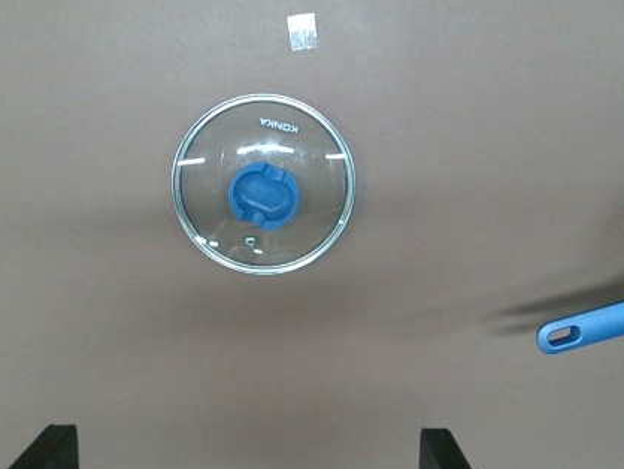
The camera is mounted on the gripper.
the small white scrap at (302,26) vs the lid at (261,176) closer to fingers: The lid.
